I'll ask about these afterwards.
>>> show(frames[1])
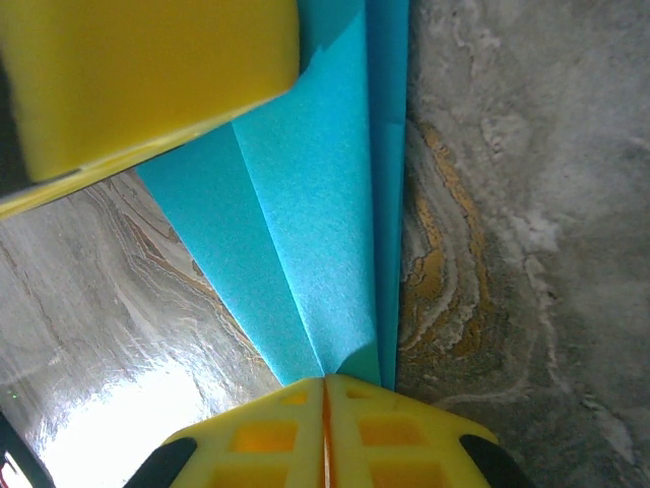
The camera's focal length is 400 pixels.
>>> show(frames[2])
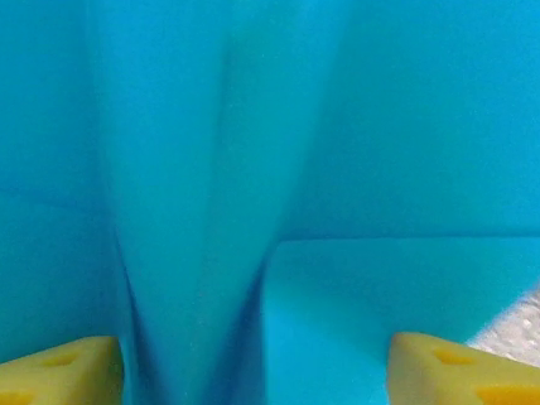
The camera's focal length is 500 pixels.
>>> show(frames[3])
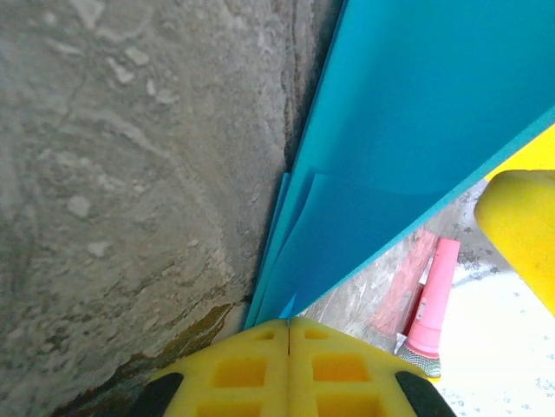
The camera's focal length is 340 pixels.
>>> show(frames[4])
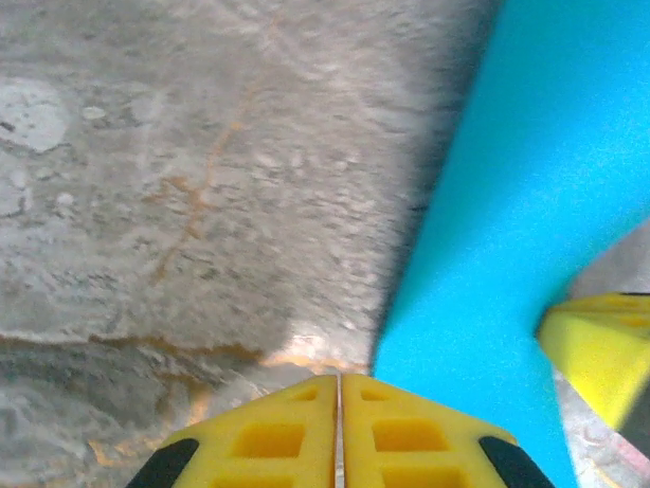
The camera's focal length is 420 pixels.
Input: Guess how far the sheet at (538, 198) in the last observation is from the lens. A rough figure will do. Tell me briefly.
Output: Approximately 5 in.
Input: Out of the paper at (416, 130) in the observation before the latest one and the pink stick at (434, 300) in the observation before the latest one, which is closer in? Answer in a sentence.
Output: It looks like the paper is nearer.
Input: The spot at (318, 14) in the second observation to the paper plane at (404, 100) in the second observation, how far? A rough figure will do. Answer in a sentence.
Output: My estimate is 1 in.
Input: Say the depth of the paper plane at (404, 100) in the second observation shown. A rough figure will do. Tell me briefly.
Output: 4 in or so.
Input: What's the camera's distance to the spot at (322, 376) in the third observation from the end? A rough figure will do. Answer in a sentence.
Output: I'd say 4 in.
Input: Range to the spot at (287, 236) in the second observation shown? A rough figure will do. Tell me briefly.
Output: Roughly 4 in.
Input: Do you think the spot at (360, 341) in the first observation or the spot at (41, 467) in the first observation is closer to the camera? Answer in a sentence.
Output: That's the spot at (360, 341) in the first observation.
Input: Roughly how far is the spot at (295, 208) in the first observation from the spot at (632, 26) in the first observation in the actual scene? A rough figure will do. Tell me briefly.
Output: 2 in
